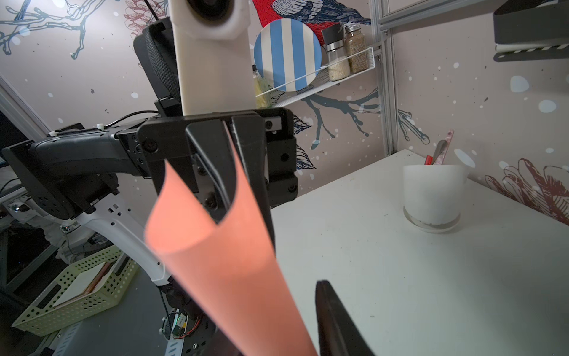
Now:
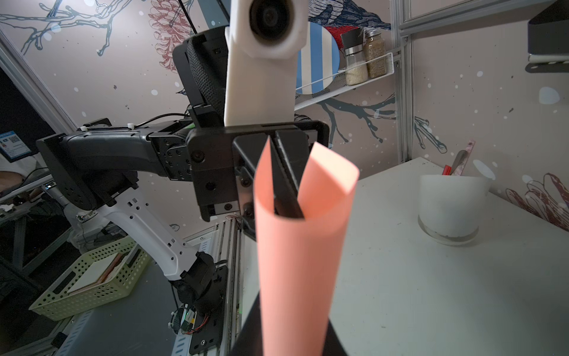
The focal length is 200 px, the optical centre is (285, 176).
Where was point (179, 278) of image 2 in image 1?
[166, 282]
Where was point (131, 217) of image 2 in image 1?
[112, 224]
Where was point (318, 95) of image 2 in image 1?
[302, 92]
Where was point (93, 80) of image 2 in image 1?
[68, 84]
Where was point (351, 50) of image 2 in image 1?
[332, 45]
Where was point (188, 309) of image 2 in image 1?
[180, 313]
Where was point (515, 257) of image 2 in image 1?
[494, 240]
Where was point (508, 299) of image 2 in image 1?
[489, 281]
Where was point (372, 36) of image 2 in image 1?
[352, 32]
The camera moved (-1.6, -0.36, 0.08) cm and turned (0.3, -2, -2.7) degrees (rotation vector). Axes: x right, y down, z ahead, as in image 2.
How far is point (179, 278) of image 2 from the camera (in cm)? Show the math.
Match in image 1: (166, 282)
Lens distortion: small, but non-square pixels can throw off triangulation
Estimated depth ≈ 42.5 cm
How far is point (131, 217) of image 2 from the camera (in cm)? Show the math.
Match in image 1: (112, 224)
Lens distortion: small
Corrected for the turn = (112, 224) rotated by (-0.3, 2, 2.7) degrees = (122, 216)
Shift in x = 122 - 131 = -9 px, too small to triangulate
Estimated depth ≈ 37.5 cm
